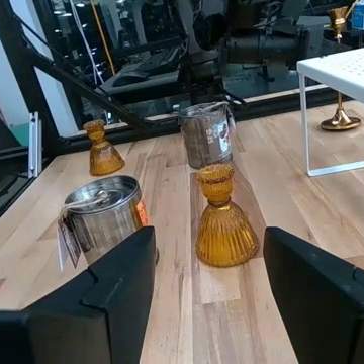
Determine whether the brushed silver jar at (102, 214) is within 4 in of the end-effector fingertips.
(A) No
(B) Yes
A
